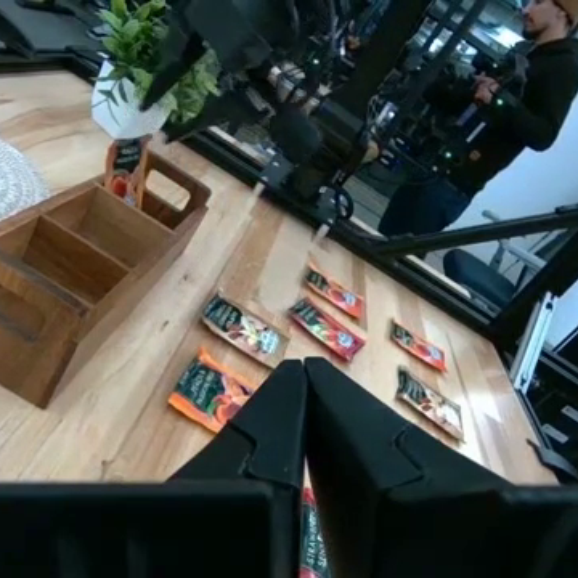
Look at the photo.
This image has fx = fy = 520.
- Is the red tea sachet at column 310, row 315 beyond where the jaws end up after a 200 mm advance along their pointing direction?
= Yes.
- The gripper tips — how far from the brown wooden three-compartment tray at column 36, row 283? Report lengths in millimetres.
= 172
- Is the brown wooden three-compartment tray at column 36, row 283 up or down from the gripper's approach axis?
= down
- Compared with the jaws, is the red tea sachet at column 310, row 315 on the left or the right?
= right
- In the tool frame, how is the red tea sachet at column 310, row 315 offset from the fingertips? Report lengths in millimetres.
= 40 to the right; 139 down; 379 forward
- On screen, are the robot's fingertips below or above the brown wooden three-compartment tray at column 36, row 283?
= Below.
